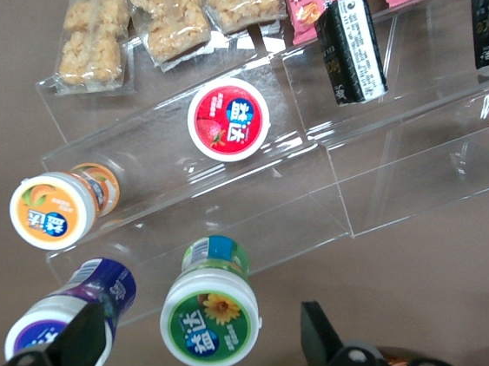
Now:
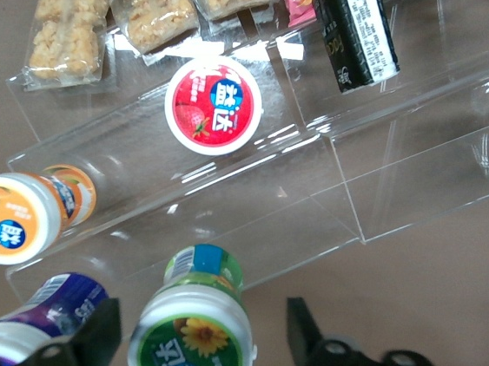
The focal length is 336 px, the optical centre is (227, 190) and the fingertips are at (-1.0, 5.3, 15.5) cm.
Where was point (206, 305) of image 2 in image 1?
[222, 284]
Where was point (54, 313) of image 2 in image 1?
[93, 290]
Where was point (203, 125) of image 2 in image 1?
[220, 136]
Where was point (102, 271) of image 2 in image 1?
[128, 257]
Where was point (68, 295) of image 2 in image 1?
[103, 276]
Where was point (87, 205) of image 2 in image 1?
[112, 199]
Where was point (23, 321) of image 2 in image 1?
[73, 295]
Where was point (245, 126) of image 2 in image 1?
[255, 137]
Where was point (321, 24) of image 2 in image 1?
[322, 45]
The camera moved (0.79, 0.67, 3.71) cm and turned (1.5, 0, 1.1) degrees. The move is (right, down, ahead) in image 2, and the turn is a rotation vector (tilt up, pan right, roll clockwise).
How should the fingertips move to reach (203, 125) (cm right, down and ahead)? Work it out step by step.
Match in image 1: (220, 136)
Lens distortion: small
With the camera's turn undone = (220, 136) rotated by (-1.5, 0, -1.1) degrees = (219, 145)
Shift in y = 145 − 125 = 20 px
Pixels from centre = 145 − 190 = -45 px
Depth = (focal length × move down − pixels from centre × move ahead) / shift = (336 × 0.67 − (-45) × 3.71) / 20 = (225.12 − (-166.95)) / 20 = 392.07 / 20 = 19.6 cm
Right of the camera = (x − centre x) × depth / focal length = (203 − 227) × 19.6 / 336 = -1.4 cm
Down from the camera = (y − centre y) × depth / focal length = (125 − 190) × 19.6 / 336 = -3.8 cm
From the fingertips = (right, down, depth) − fingertips = (-1.4, -3.8, 19.6) − (-1.0, 5.3, 15.5) = (-0.4, -9.1, 4.1) cm
Would closing now pinch that exact spot? no
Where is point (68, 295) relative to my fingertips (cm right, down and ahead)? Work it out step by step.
Match in image 1: (103, 276)
Lens distortion: small
With the camera's turn undone = (103, 276) rotated by (-1.5, 0, -1.1) degrees = (104, 288)
Shift in x = 104 − 68 = 36 px
Pixels from centre = 104 − 227 = -123 px
Depth = (focal length × move right − pixels from centre × move ahead) / shift = (336 × 0.79 − (-123) × 3.71) / 36 = (265.44 − (-456.33)) / 36 = 721.77 / 36 = 20.0 cm
Right of the camera = (x − centre x) × depth / focal length = (68 − 227) × 20.0 / 336 = -9.5 cm
Down from the camera = (y − centre y) × depth / focal length = (295 − 190) × 20.0 / 336 = 6.2 cm
From the fingertips = (right, down, depth) − fingertips = (-9.5, 6.2, 20.0) − (-1.0, 5.3, 15.5) = (-8.5, 0.9, 4.5) cm
Would closing now pinch that exact spot? no
